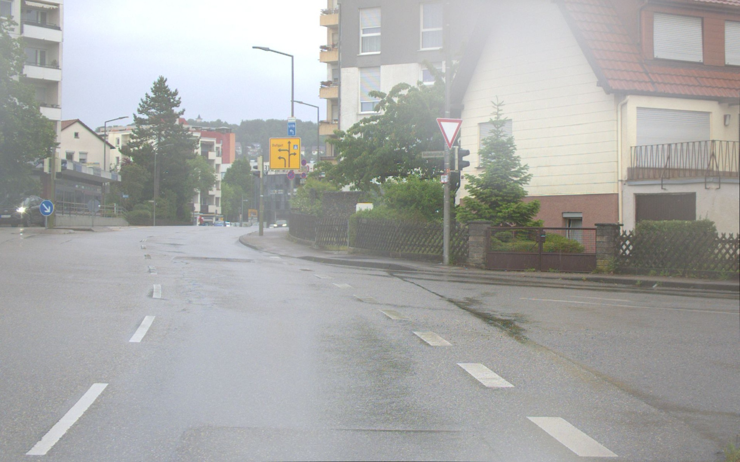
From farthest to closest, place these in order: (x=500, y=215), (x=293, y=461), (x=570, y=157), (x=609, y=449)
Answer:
(x=570, y=157) → (x=500, y=215) → (x=609, y=449) → (x=293, y=461)

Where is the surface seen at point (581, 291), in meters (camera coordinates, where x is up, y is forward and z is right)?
(-1.15, 23.49, 3.80)

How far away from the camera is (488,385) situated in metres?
11.2

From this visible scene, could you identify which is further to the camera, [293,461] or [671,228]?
[671,228]

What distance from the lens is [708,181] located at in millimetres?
30221

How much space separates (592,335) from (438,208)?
832 inches

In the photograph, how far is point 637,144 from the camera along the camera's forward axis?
32.6 metres

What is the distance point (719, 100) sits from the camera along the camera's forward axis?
33.7 metres

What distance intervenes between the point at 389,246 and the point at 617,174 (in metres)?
6.19

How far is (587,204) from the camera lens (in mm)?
34036

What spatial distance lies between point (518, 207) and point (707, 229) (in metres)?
4.69

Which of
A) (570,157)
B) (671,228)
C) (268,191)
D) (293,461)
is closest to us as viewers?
(293,461)

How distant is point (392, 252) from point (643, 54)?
8126mm

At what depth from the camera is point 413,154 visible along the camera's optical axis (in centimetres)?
4235

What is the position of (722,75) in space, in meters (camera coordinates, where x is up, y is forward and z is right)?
(3.89, 34.21, 9.19)

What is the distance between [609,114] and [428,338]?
64.4 feet

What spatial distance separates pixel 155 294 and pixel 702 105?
59.6ft

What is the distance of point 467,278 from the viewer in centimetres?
2709

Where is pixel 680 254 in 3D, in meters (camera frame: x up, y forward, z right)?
(-0.61, 28.70, 6.81)

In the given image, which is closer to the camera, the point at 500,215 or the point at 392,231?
the point at 500,215

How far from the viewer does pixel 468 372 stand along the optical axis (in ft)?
39.6

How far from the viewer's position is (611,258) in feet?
94.8

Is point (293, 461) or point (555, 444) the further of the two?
point (555, 444)
